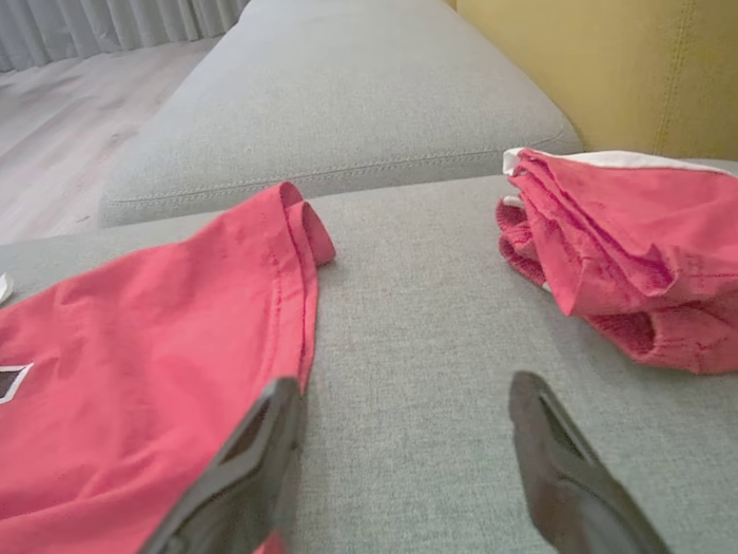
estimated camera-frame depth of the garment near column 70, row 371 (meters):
0.236
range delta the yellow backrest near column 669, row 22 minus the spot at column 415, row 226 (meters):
0.126
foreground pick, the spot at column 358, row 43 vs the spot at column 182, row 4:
spot at column 358, row 43
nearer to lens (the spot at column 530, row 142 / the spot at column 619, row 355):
spot at column 619, row 355
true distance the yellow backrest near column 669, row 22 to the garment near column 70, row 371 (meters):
0.531
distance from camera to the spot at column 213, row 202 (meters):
0.561
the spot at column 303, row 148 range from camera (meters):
0.577
